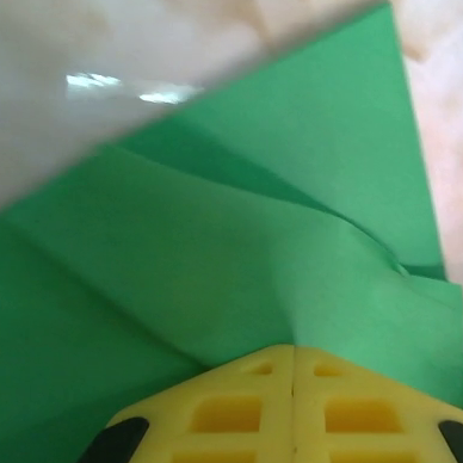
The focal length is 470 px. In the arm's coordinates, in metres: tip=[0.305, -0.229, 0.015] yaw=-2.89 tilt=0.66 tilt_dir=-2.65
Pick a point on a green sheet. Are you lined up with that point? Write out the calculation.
Green sheet: at (255, 221)
Where the gripper would land if lowered straight down: (290, 367)
Offset right in the image ≈ -0.007 m
Offset up in the image ≈ 0.033 m
Image right, in the arm's axes = (cos(yaw), sin(yaw)) = (cos(-2.89), sin(-2.89)) = (-0.969, -0.249)
Image up, in the arm's axes = (-sin(yaw), cos(yaw)) = (0.249, -0.969)
Move = offset right · image right + offset up · image up = -0.007 · (-0.969, -0.249) + 0.033 · (0.249, -0.969) = (0.015, -0.030) m
New position = tip + move = (0.305, -0.229) + (0.015, -0.030) = (0.320, -0.259) m
Distance to move = √(0.015² + (-0.030)²) = 0.034 m
Lined up (within 0.02 m)? 0.034 ≥ 0.02, so no
